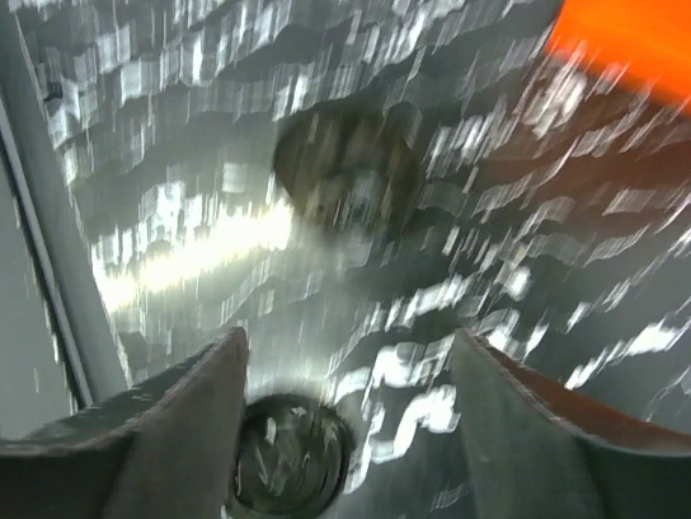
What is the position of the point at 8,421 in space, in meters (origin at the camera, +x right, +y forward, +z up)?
(-0.245, 0.358, -0.118)

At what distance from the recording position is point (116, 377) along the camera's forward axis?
1.190ft

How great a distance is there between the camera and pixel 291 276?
365 mm

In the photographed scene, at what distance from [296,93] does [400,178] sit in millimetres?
107

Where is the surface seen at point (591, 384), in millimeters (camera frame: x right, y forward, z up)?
(169, 335, -86)

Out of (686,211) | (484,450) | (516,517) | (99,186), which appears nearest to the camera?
(516,517)

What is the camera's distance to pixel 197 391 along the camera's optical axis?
0.332 feet

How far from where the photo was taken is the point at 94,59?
0.410 metres

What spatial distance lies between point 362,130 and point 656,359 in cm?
26.5

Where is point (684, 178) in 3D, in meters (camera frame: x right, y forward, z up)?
(0.246, 0.356, 0.059)

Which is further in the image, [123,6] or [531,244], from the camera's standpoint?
[123,6]

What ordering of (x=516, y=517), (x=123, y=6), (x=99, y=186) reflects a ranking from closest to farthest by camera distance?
(x=516, y=517) < (x=99, y=186) < (x=123, y=6)

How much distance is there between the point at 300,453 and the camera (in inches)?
13.46

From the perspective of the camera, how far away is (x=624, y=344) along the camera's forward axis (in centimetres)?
33.9

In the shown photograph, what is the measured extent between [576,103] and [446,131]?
0.327 feet

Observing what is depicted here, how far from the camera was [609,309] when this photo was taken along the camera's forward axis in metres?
0.344

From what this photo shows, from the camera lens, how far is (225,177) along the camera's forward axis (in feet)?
1.255

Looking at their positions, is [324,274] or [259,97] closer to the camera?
[324,274]

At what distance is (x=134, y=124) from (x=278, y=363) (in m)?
0.221

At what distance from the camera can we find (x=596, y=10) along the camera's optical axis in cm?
34.1

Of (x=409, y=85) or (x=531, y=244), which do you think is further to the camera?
(x=409, y=85)

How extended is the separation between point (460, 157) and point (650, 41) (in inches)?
5.84

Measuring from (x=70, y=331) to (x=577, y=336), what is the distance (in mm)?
369
